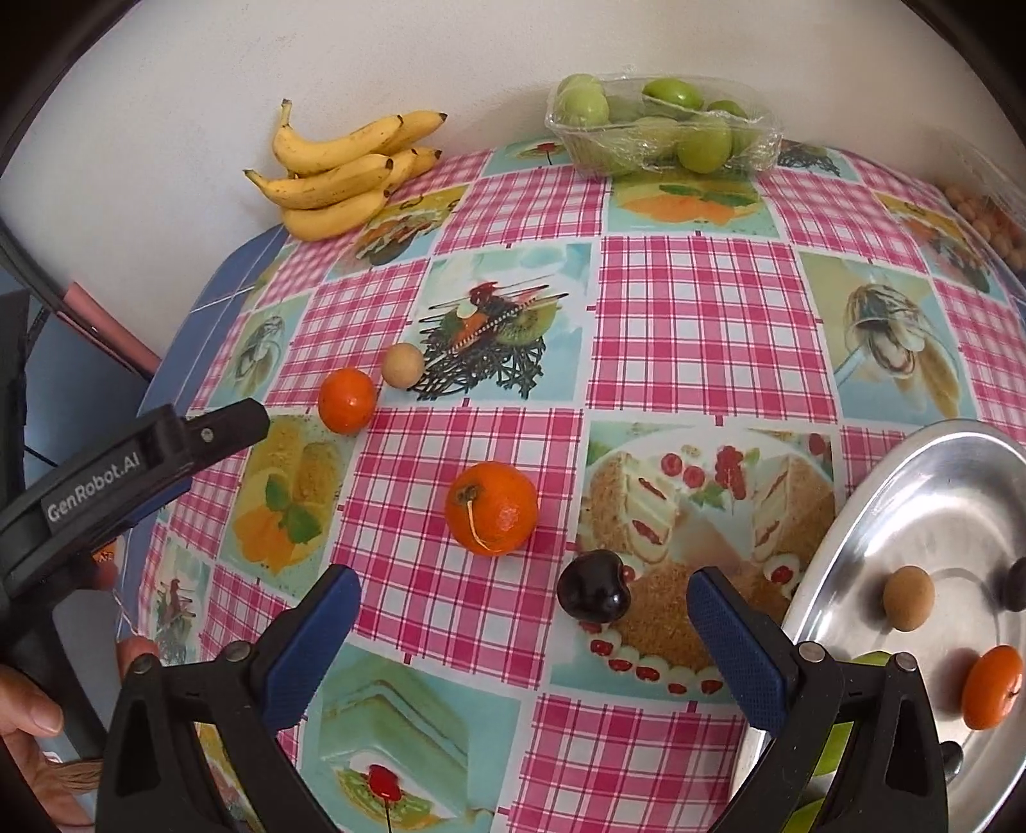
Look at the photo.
### So which one is bigger in real life, the dark cherry or the stemmed mandarin?
the stemmed mandarin

### To bring the metal plate at column 833, row 544 to the dark cherry, should the robot move it toward the left or the right side of the image?
left

### In the picture, would the stemmed mandarin be moved right or left to get to the metal plate at column 833, row 544?
right

